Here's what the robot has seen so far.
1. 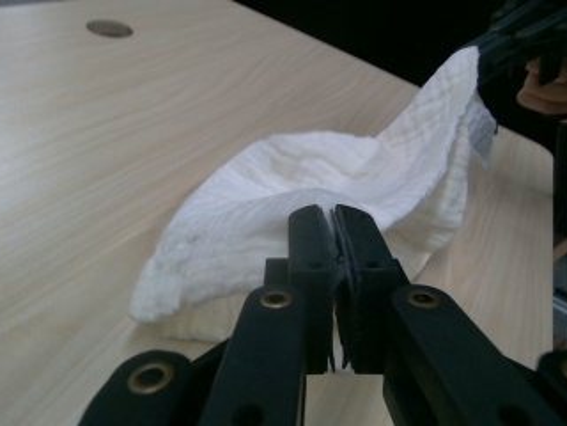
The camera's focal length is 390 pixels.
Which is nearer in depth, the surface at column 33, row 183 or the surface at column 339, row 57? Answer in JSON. {"value": "surface at column 33, row 183"}
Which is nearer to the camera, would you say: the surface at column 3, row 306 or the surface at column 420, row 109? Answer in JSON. {"value": "surface at column 3, row 306"}
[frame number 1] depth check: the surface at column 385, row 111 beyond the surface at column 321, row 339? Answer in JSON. {"value": true}
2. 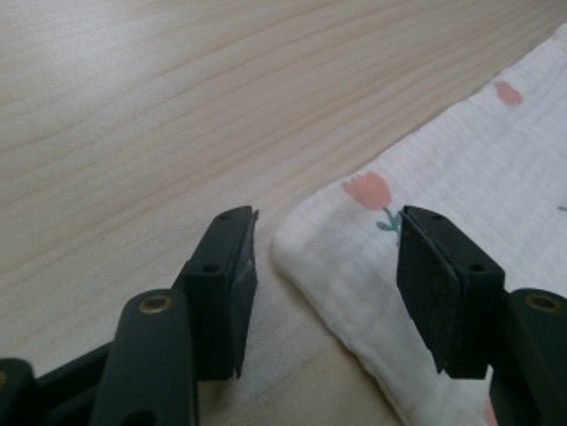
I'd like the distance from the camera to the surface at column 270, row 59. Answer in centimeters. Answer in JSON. {"value_cm": 16.0}
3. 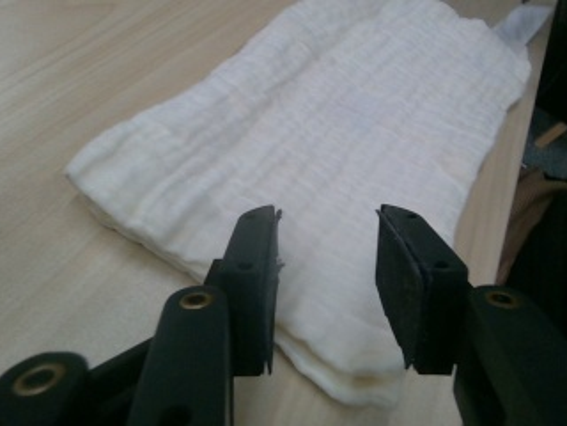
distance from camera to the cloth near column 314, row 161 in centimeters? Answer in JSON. {"value_cm": 18.0}
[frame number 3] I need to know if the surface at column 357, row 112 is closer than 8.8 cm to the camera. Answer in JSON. {"value": false}
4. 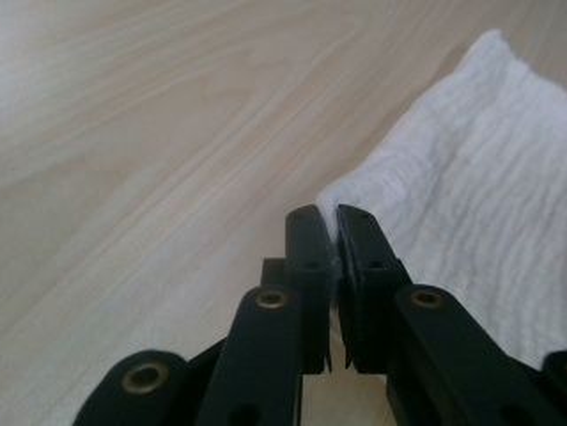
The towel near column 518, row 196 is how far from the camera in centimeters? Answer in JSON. {"value_cm": 20.1}
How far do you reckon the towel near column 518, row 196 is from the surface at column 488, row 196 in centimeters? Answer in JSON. {"value_cm": 2.1}
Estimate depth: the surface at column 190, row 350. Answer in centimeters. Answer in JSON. {"value_cm": 13.1}
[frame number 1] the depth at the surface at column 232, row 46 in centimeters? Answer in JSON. {"value_cm": 48.8}
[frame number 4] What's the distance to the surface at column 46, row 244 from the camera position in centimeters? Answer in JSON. {"value_cm": 13.8}
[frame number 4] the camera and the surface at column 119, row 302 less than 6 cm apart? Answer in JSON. {"value": false}
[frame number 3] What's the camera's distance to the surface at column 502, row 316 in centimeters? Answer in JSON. {"value_cm": 6.4}
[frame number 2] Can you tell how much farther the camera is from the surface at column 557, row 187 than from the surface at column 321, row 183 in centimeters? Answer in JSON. {"value_cm": 2.2}
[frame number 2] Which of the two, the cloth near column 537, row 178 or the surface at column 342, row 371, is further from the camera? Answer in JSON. {"value": "cloth near column 537, row 178"}
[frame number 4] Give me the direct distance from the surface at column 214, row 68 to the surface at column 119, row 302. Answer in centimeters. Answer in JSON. {"value_cm": 13.4}
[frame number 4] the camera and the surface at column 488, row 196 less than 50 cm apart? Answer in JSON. {"value": true}
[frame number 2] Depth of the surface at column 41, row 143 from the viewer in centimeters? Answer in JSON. {"value_cm": 12.0}
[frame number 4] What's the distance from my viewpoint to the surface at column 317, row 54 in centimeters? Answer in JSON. {"value_cm": 24.0}
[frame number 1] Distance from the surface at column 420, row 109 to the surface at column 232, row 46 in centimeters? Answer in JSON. {"value_cm": 33.2}
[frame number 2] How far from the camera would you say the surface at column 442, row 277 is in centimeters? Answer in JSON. {"value_cm": 7.4}
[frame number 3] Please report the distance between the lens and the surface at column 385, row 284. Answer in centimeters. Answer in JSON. {"value_cm": 9.8}
